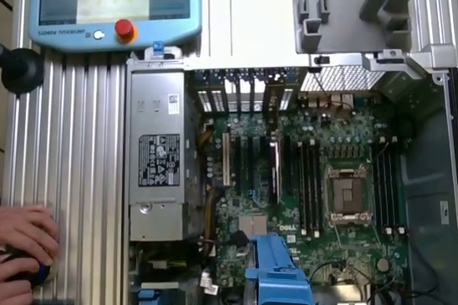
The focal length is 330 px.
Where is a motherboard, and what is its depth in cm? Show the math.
Location: (307, 175)
Edge pixels: (298, 108), (312, 274)
Apparent size = sqrt((312 - 298)^2 + (274 - 108)^2) = 167 px
Real size: about 27.6 cm
Depth = focal length * real size / apparent size = 330 * 27.6 / 167 = 54.5 cm
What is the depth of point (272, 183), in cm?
47.5
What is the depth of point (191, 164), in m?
0.449
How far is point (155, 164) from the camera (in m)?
0.400
